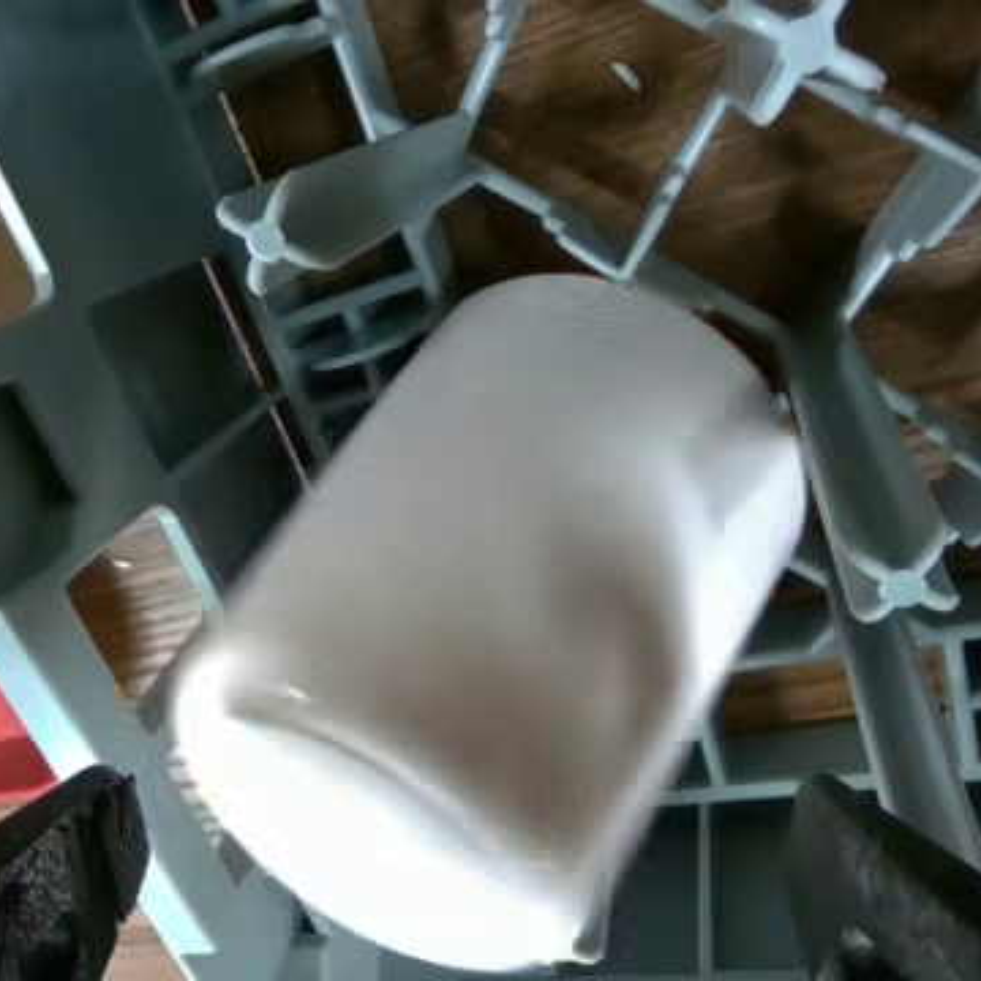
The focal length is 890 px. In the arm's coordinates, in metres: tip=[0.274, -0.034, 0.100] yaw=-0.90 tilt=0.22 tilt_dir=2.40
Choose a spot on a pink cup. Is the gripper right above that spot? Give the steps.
Pink cup: at (491, 600)
Going straight down, the gripper lands at: (452, 812)
Offset right in the picture ≈ 0.000 m
Offset up in the picture ≈ 0.016 m
Picture right, in the arm's axes = (cos(yaw), sin(yaw)) = (cos(-0.90), sin(-0.90)) = (0.622, -0.783)
Picture up, in the arm's axes = (-sin(yaw), cos(yaw)) = (0.783, 0.622)
Move = offset right × picture right + offset up × picture up = 0.000 × (0.622, -0.783) + 0.016 × (0.783, 0.622) = (0.013, 0.010) m
New position = tip + move = (0.274, -0.034) + (0.013, 0.010) = (0.287, -0.024) m
Distance to move = √(0.013² + 0.010²) = 0.016 m
Lined up (within 0.02 m)? 0.016 < 0.02, so yes
